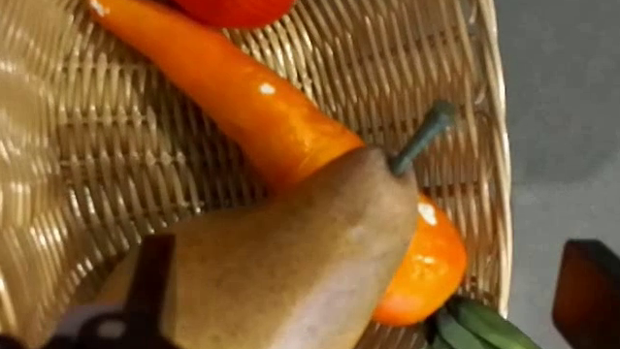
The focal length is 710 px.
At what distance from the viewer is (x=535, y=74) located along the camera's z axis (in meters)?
0.306

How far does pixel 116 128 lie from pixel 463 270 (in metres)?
0.115

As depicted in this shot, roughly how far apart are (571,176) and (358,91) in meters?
0.121

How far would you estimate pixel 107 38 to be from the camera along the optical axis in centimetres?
22.1

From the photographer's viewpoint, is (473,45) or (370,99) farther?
(370,99)

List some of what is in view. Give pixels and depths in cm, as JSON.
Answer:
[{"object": "carrot", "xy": [219, 68], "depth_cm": 20.9}, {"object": "pear", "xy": [287, 258], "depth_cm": 16.4}, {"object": "wicker basket", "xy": [6, 83], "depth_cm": 18.5}]

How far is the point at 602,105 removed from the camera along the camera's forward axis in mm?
324

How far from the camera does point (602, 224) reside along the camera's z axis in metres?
0.326

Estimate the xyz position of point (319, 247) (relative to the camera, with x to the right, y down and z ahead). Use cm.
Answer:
(0.2, 1.7, 16.4)

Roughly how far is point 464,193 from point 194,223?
9.1 centimetres

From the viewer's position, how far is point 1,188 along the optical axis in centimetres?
17.4

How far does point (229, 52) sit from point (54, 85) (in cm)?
5.5

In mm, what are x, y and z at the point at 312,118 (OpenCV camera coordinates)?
(1, -16, 211)

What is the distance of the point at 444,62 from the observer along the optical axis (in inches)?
9.03

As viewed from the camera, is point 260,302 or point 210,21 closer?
point 260,302

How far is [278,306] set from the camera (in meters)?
0.162

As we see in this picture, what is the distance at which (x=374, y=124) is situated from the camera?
0.811 feet

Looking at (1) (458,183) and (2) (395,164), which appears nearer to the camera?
(2) (395,164)
